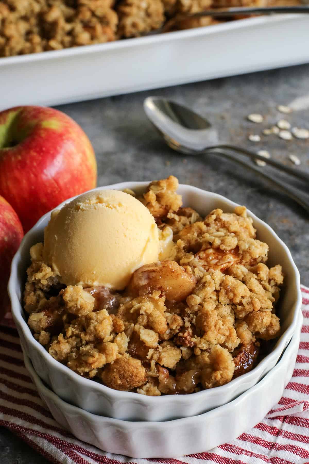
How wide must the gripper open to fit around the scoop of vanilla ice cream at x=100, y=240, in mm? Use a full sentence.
The estimated width of the scoop of vanilla ice cream at x=100, y=240 is 52 mm.
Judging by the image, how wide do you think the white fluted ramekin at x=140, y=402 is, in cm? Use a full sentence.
From the image, the width of the white fluted ramekin at x=140, y=402 is estimated at 11.6 cm.
